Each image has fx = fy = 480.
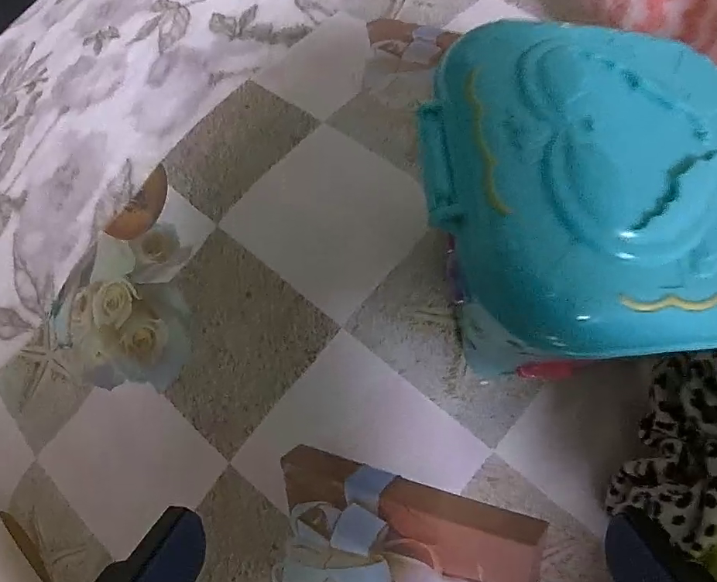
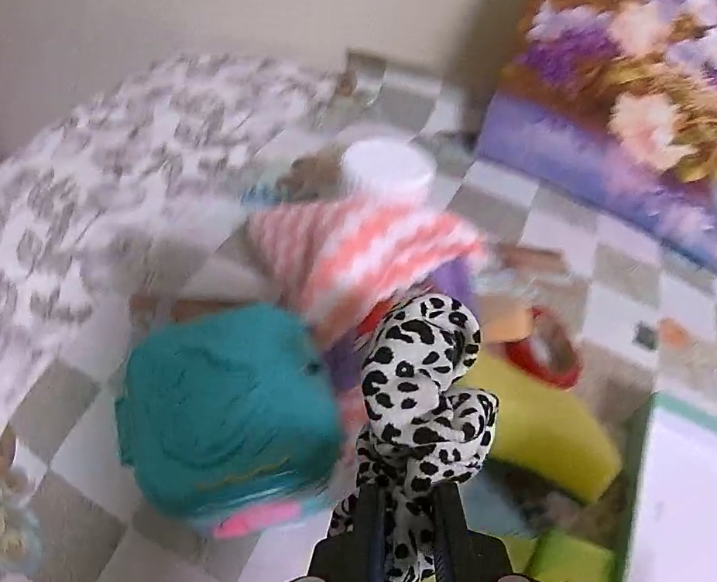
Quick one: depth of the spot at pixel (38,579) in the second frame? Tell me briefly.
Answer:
181 millimeters.
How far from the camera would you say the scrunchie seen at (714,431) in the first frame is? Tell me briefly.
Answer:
It's 102 millimeters away.
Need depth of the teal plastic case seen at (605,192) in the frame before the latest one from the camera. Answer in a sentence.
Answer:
The teal plastic case seen at (605,192) in the frame before the latest one sits about 76 millimeters away.
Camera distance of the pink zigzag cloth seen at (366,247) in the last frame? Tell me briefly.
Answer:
Around 224 millimeters.
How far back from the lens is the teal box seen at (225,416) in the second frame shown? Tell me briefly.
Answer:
It's roughly 164 millimeters from the lens.
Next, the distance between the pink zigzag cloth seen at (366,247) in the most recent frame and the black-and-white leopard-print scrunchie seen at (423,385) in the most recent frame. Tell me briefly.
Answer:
The distance is about 113 millimeters.
